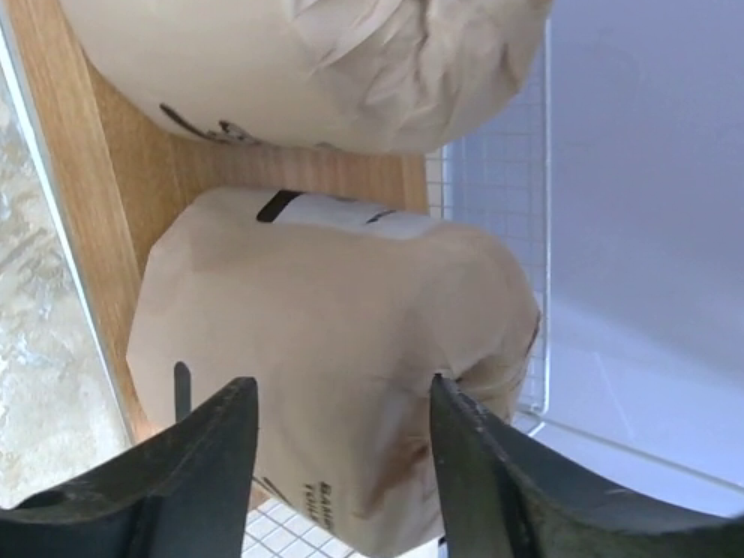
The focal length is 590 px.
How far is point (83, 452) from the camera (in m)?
0.235
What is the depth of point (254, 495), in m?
0.286
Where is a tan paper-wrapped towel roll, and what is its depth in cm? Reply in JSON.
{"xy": [374, 48], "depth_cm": 12.7}
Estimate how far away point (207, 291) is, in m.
0.192
